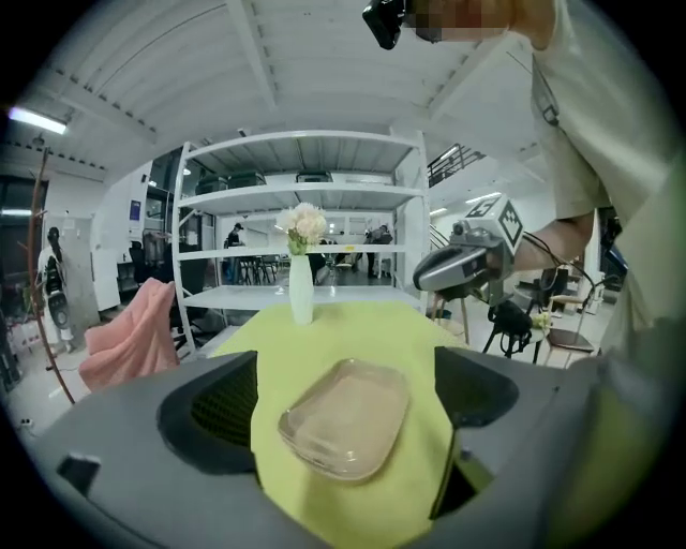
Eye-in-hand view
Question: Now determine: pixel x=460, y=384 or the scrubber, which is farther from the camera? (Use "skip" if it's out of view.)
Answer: skip

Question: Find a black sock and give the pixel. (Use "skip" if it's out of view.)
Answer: skip

